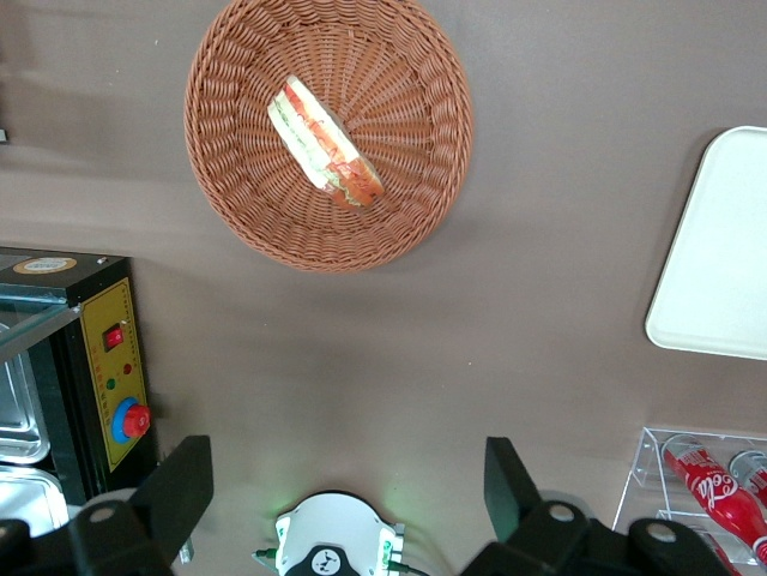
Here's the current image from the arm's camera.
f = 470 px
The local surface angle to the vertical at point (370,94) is 88°.
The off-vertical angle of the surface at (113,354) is 0°.
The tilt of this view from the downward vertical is 21°.
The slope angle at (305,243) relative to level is 62°.
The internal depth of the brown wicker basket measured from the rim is 4.5 centimeters.
